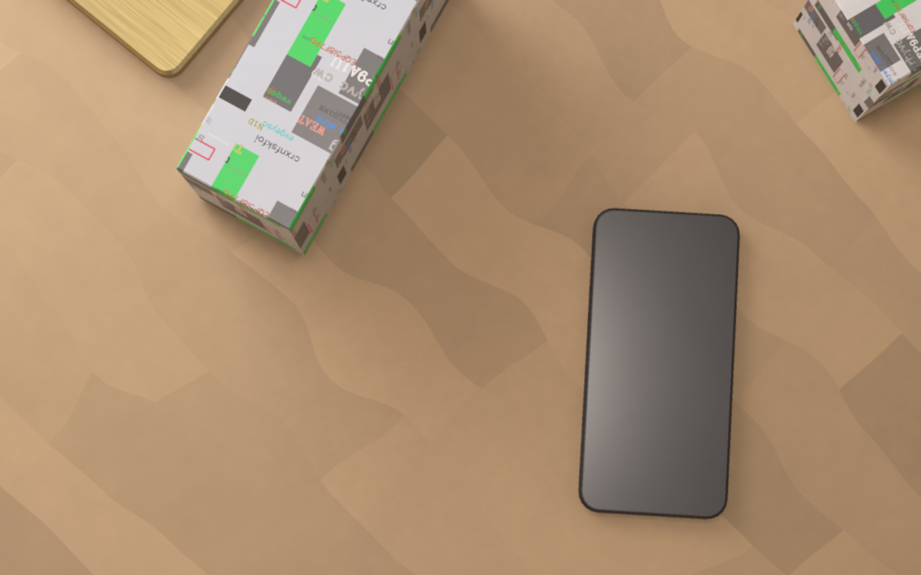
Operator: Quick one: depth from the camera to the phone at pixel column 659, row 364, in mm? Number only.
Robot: 1085
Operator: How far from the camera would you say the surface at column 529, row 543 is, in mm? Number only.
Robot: 1083
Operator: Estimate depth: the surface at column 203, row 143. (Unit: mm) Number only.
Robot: 1012
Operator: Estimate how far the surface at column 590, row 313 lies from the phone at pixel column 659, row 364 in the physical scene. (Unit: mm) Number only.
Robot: 45
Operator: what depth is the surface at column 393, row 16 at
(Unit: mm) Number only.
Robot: 1018
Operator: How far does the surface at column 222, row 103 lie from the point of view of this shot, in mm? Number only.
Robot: 1014
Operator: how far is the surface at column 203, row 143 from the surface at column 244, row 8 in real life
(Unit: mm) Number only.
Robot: 133
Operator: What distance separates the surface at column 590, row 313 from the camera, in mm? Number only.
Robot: 1089
